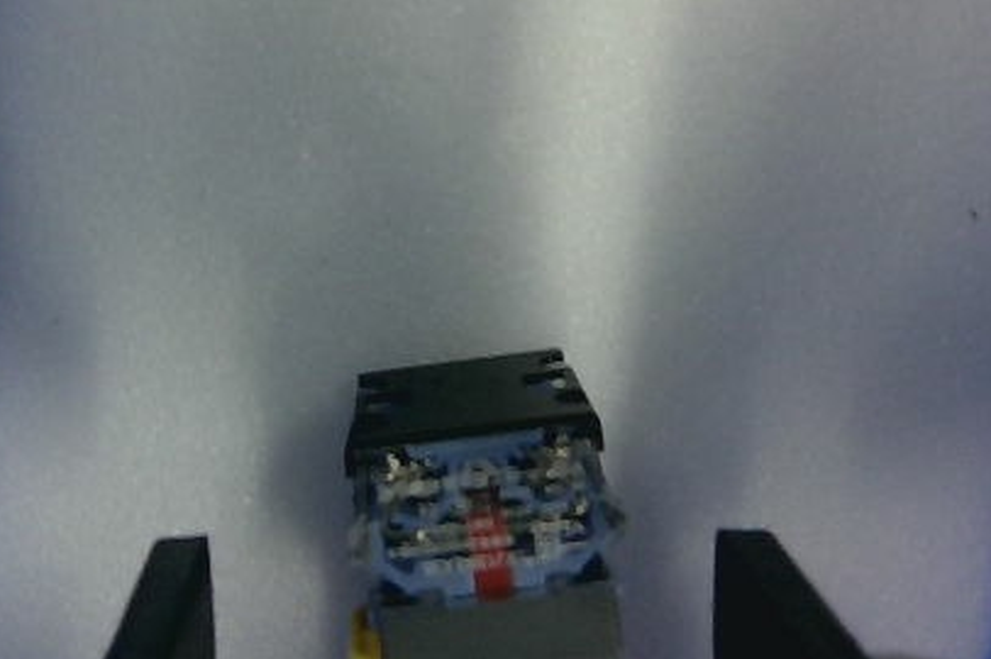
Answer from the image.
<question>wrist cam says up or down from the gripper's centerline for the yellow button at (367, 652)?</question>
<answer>down</answer>
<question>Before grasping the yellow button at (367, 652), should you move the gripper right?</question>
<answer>no</answer>
